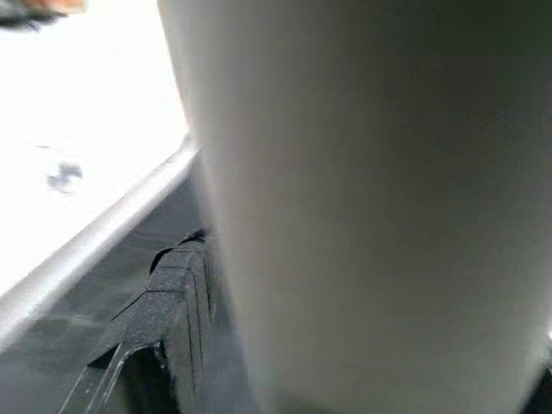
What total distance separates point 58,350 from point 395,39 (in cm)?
25.5

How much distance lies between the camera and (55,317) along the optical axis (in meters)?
0.24

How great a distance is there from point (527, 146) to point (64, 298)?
29.1 cm

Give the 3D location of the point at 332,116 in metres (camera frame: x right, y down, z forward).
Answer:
(0.008, -0.012, 0.047)

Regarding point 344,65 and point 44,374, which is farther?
point 44,374

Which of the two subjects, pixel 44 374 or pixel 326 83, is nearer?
pixel 326 83

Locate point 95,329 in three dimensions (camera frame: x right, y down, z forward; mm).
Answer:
(-118, 83, 226)

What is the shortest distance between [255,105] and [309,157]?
0.01 m

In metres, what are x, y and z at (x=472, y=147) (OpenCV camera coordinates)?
(0.027, -0.007, 0.047)

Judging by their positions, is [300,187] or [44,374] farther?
[44,374]

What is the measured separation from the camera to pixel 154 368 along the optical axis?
0.06 m

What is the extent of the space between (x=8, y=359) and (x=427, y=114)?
271 mm

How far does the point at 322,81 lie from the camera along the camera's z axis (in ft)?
0.15

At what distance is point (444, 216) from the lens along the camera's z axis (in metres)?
0.05

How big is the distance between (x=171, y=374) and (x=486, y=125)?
0.07 meters

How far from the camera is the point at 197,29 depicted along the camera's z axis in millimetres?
50

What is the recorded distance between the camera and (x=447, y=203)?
5.0 cm

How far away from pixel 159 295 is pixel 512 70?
0.226ft

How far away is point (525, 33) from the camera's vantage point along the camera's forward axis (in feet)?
0.14

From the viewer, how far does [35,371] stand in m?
0.20

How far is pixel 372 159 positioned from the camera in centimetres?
4.8
